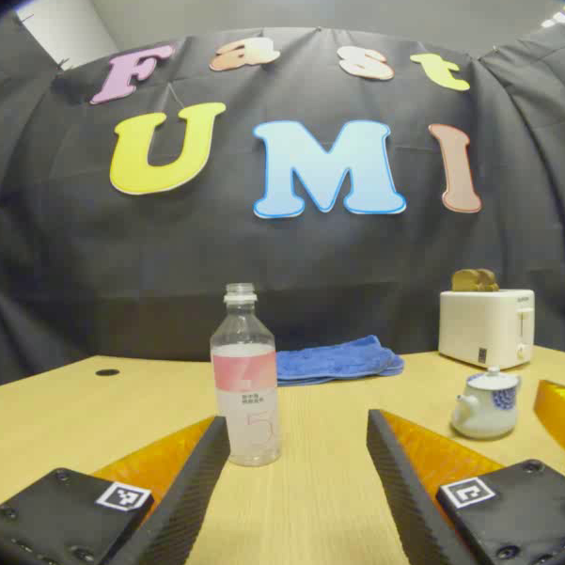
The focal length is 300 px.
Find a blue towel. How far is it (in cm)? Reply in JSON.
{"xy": [337, 361], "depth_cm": 63.6}
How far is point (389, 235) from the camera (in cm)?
74.9
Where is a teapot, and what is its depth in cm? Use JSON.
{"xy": [485, 403], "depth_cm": 26.5}
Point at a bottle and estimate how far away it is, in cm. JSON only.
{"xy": [245, 377], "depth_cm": 27.4}
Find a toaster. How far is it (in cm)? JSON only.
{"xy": [487, 326], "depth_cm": 51.7}
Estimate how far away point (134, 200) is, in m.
0.753
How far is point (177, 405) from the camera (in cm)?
45.7
